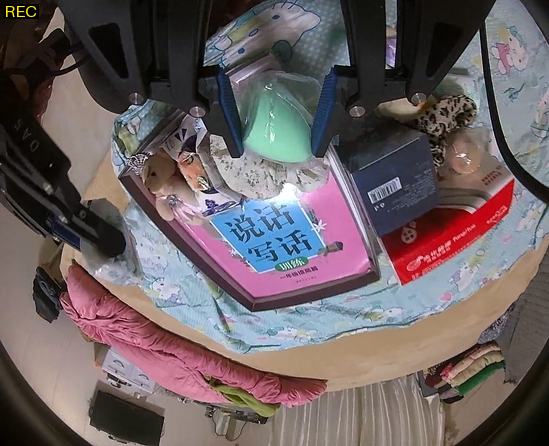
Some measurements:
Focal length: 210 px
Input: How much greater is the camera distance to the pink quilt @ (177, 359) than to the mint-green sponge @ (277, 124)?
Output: It's 450 mm farther away.
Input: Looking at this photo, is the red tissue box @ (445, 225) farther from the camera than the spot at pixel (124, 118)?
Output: no
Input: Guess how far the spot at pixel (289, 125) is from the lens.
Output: That's 108 mm.
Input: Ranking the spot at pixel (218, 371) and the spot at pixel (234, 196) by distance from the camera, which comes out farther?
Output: The spot at pixel (218, 371) is more distant.
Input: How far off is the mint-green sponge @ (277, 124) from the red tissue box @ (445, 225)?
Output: Looks like 175 mm.
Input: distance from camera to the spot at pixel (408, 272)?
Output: It's 181 mm away.
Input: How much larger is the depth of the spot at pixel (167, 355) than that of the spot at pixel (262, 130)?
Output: 415 mm, approximately.
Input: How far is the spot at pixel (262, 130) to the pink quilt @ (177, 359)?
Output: About 832 mm, straight-line.
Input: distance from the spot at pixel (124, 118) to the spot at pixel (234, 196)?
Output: 193 mm
